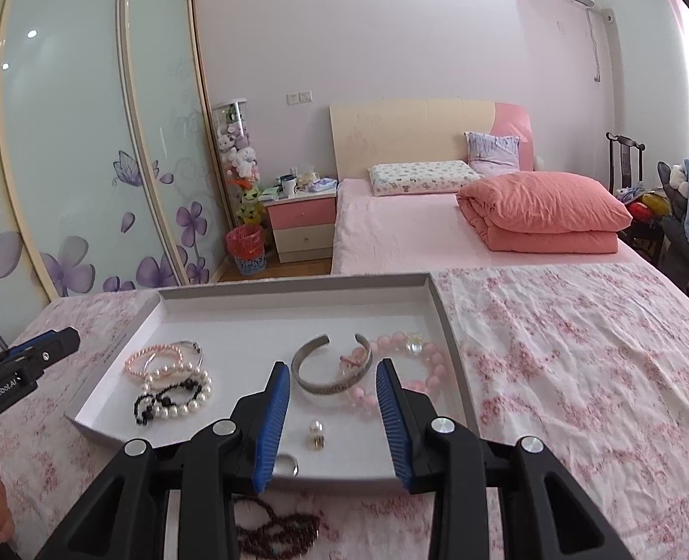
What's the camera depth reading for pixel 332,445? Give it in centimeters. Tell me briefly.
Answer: Close to 18.4 cm.
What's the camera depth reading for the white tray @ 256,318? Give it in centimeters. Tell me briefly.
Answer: Close to 31.6 cm.
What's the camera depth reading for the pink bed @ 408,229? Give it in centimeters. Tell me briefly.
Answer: Close to 126.1 cm.
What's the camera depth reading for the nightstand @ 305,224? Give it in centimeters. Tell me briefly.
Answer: Close to 193.4 cm.
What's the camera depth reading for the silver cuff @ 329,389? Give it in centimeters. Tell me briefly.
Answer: Close to 20.9 cm.
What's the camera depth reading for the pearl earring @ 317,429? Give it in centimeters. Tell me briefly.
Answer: Close to 18.9 cm.
